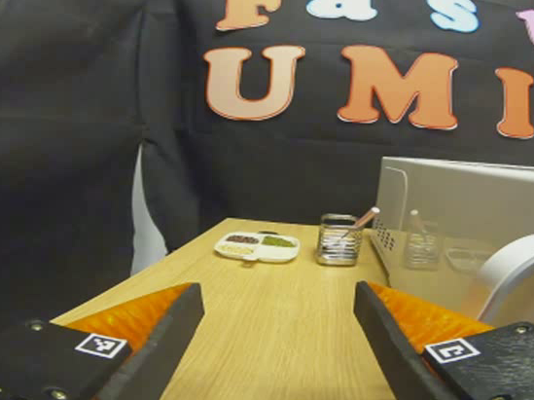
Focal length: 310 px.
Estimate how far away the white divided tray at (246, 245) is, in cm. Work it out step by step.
Physical span ≈ 17.2 cm
Opposite edges: (216, 244), (299, 250)
Span in the image = √((299 - 216)² + (250 - 244)²) = 83 px
Distance from the camera = focal length · physical span / span in the image = 310 · 17.2 / 83 = 64.2 cm
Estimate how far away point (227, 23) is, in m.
0.963
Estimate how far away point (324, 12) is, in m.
0.890
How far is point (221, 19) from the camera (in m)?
0.966
